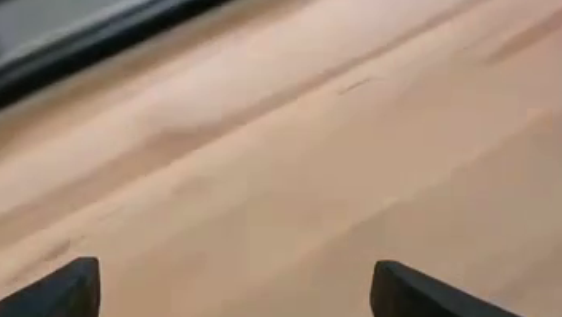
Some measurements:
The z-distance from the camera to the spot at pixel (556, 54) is 37.7 cm.
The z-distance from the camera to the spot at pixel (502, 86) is 35.9 cm.
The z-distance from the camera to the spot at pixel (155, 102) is 33.4 cm.
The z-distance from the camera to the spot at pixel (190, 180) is 30.3 cm.
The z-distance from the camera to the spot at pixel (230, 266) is 27.6 cm.
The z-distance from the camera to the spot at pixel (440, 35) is 38.2 cm.
